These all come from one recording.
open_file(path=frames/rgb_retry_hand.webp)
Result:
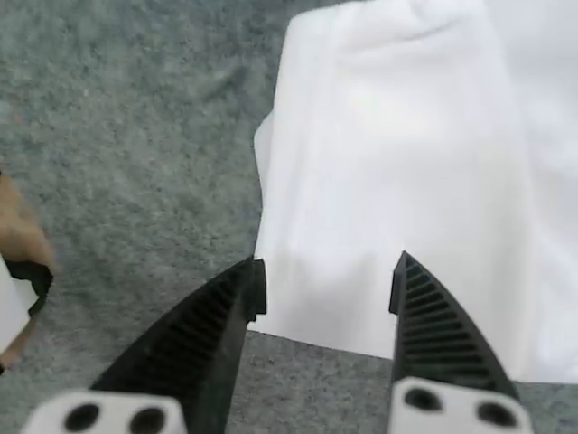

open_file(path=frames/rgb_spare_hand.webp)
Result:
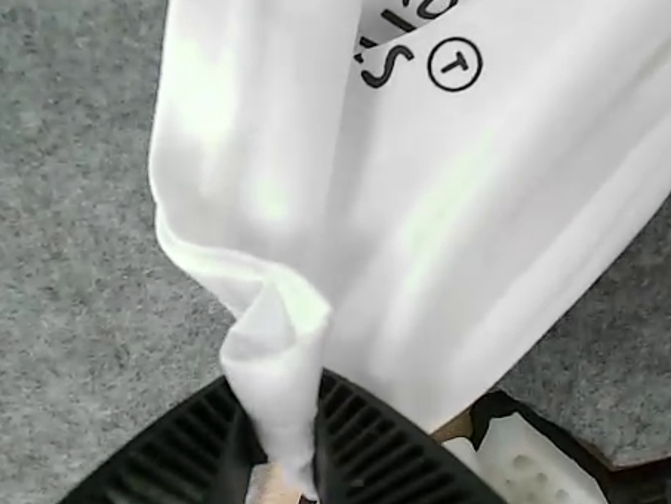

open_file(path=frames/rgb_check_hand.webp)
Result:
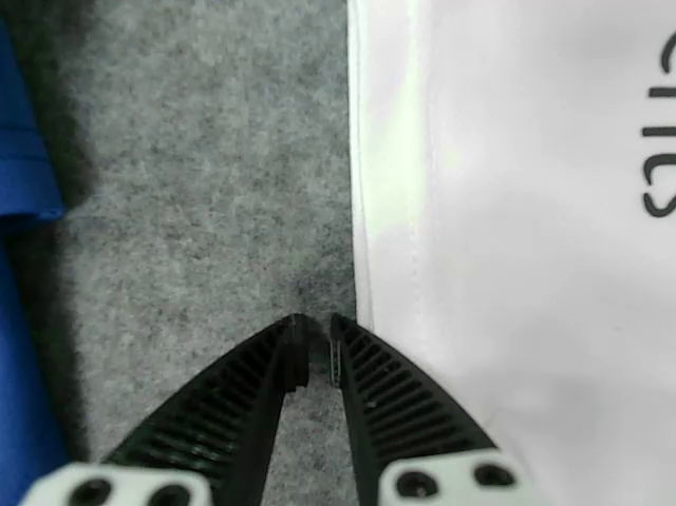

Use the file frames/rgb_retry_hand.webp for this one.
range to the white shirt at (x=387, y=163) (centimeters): 14.2
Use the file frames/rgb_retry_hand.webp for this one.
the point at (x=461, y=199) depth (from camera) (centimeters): 14.6
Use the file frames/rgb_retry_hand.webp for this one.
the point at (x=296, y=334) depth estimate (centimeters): 16.9
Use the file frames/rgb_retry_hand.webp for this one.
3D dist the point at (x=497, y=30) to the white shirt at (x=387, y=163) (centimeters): 5.1
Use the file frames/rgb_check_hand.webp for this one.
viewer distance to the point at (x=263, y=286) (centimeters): 12.0
